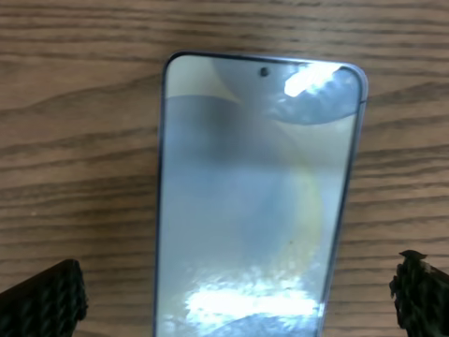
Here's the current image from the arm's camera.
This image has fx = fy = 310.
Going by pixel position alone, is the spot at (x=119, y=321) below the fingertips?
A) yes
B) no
A

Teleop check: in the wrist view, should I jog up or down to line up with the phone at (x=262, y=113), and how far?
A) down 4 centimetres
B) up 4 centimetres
B

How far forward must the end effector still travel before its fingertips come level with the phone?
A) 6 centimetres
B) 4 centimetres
B

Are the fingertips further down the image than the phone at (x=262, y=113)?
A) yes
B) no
A

